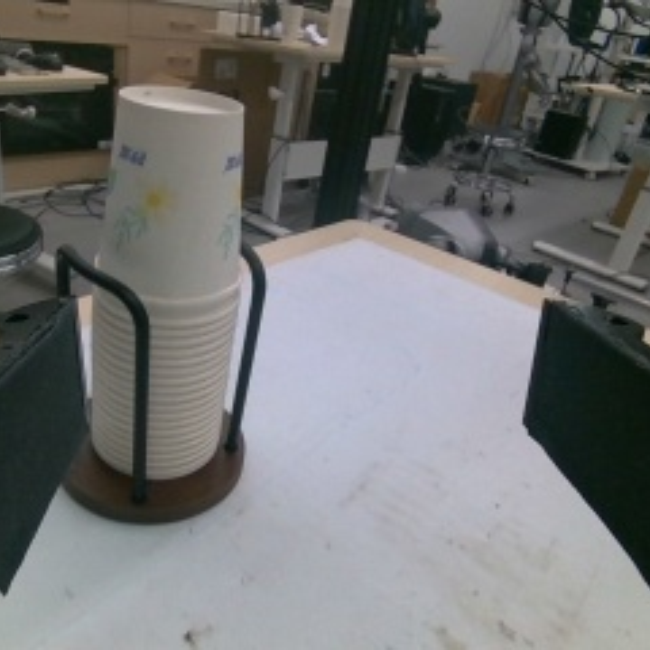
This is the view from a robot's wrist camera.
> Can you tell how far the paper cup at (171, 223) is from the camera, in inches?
9.5
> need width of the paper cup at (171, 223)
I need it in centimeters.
5.5
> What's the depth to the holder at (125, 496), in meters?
0.298
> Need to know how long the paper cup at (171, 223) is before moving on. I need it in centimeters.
9.6
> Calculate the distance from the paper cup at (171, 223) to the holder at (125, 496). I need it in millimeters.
144
